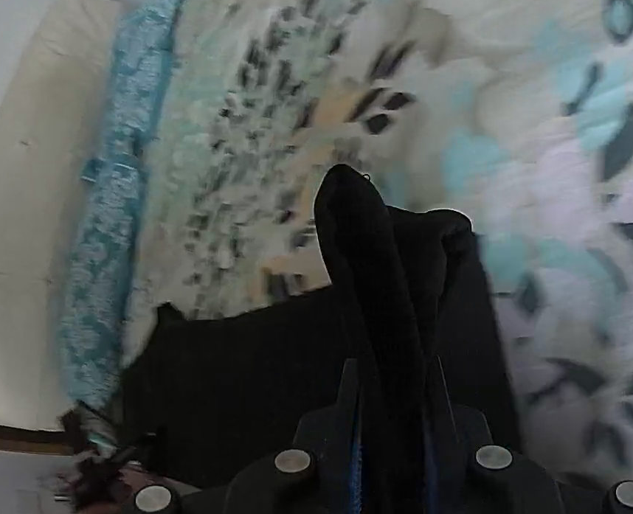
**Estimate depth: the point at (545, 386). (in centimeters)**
16.8 centimetres

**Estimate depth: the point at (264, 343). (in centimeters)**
38.5 centimetres

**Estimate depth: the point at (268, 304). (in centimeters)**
40.3 centimetres

